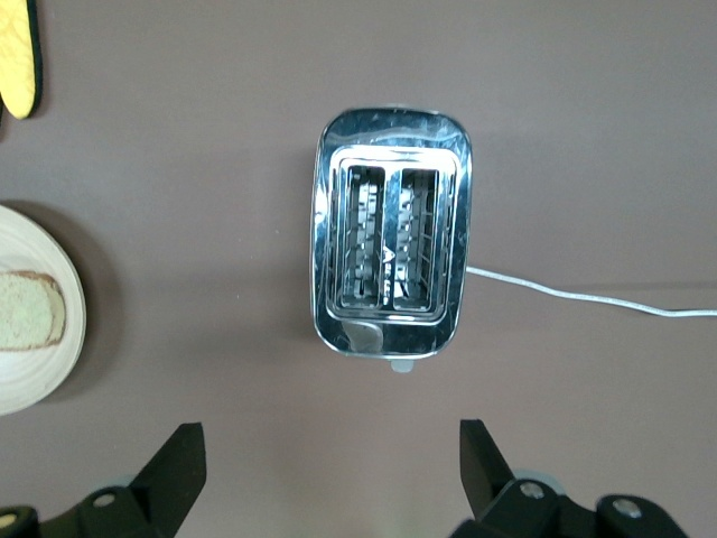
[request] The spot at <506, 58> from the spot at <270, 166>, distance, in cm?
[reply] About 34.2 cm.
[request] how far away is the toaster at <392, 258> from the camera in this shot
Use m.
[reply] Somewhere near 0.426 m.
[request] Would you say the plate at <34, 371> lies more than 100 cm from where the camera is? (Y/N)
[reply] N
